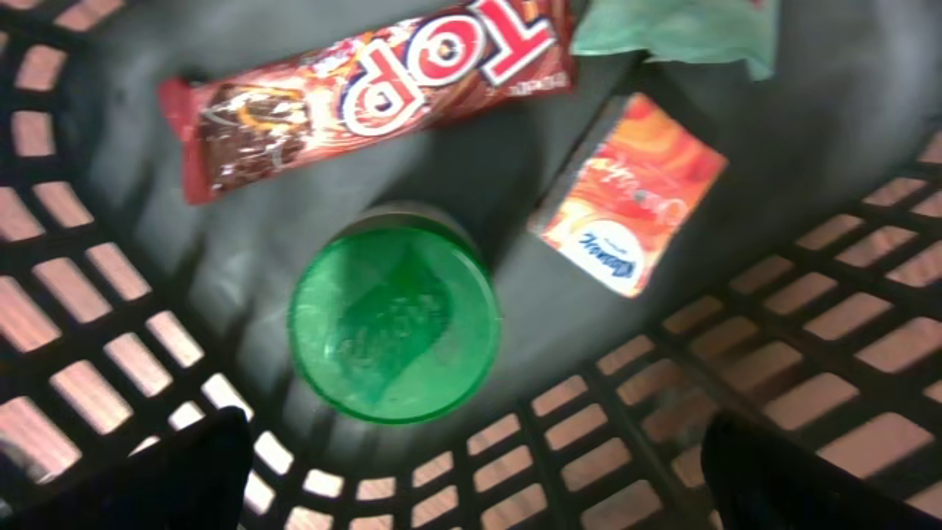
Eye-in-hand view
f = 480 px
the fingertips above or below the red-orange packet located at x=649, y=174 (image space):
Below
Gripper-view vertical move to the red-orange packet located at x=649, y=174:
Up
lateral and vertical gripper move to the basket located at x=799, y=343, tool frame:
Right 122 millimeters, down 32 millimeters
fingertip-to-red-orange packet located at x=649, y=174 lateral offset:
Right 73 millimeters
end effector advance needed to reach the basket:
76 millimeters
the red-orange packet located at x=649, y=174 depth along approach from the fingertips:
123 millimeters
